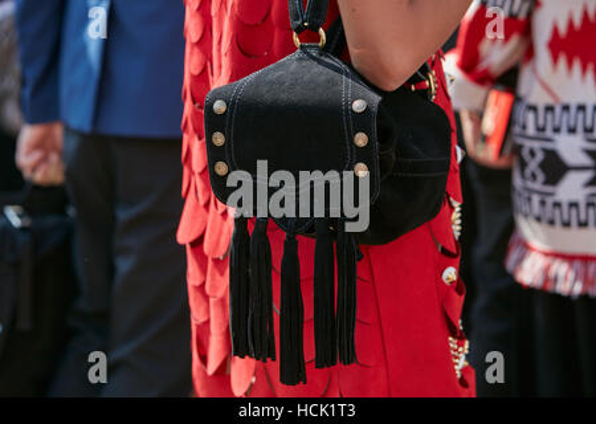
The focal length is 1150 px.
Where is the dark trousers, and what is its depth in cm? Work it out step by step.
Position in the image: (127, 268)
Endpoints: (122, 138), (130, 395)
Apparent span = √((130 - 122)² + (395 - 138)²) = 257 px
Physical span ≈ 40.8 cm
Distance = focal length · physical span / apparent span = 1150 · 40.8 / 257 = 182.6 cm
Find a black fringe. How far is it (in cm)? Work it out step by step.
Position in the image: (292, 317)
Endpoints: (290, 231), (292, 384)
Apparent span = √((292 - 290)² + (384 - 231)²) = 153 px
Physical span ≈ 15.9 cm
Distance = focal length · physical span / apparent span = 1150 · 15.9 / 153 = 119.5 cm
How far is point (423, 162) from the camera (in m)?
1.187
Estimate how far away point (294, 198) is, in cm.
116.8
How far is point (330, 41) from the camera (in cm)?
119.9
